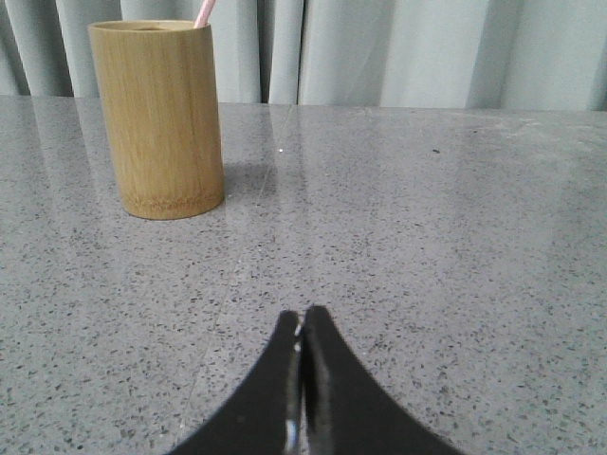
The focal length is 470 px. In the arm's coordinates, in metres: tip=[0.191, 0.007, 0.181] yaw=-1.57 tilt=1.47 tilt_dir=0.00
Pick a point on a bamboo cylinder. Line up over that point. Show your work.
Bamboo cylinder: at (160, 118)
Spot straight below the gripper: below the image
Offset right in the image ≈ -0.095 m
Offset up in the image ≈ 0.211 m
Image right, in the arm's axes = (cos(yaw), sin(yaw)) = (cos(-1.57), sin(-1.57)) = (0.001, -1.000)
Image up, in the arm's axes = (-sin(yaw), cos(yaw)) = (1.000, 0.001)
Move = offset right × image right + offset up × image up = -0.095 × (0.001, -1.000) + 0.211 × (1.000, 0.001) = (0.211, 0.095) m
Target = tip + move = (0.191, 0.007) + (0.211, 0.095) = (0.402, 0.102) m
Length of the move = √(0.211² + 0.095²) = 0.231 m
Lined up to begin with (within 0.02 m)? 0.231 ≥ 0.02, so no
